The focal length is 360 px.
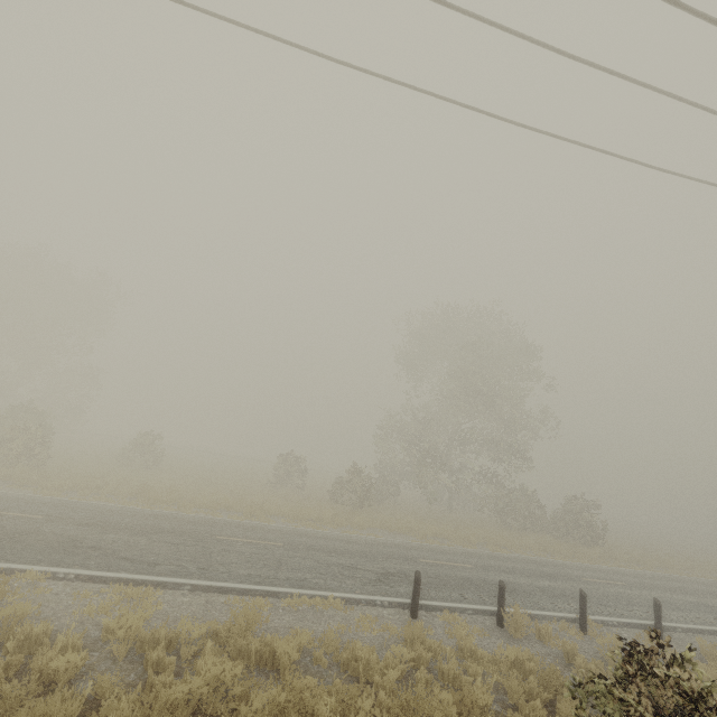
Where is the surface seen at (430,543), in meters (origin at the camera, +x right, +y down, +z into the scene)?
(3.60, 9.24, 17.88)

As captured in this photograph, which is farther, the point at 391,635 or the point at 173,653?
the point at 391,635

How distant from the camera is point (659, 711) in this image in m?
4.59

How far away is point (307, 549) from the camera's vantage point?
1244 centimetres

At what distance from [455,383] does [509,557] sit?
1413 cm

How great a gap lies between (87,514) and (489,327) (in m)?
30.2

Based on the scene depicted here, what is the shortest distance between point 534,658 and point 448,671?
98.9 inches

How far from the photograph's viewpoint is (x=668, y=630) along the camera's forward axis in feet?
36.7

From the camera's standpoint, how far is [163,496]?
17828 mm

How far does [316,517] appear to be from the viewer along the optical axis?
19.1 m

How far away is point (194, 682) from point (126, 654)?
1.91 metres

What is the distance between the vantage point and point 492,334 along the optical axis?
31.7 metres

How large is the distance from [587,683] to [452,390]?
74.1ft

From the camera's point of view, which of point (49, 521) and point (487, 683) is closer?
point (487, 683)

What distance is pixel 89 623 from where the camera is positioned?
21.2ft

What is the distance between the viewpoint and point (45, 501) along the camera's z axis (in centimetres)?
1310

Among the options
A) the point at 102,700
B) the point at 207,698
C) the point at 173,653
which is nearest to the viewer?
the point at 102,700

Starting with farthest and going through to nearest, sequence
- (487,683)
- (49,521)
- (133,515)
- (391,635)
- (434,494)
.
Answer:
(434,494), (133,515), (49,521), (391,635), (487,683)

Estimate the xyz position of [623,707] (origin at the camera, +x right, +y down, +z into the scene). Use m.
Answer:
(3.29, 4.33, 4.45)

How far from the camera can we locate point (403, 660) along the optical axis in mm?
6531

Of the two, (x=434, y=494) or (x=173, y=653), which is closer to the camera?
(x=173, y=653)
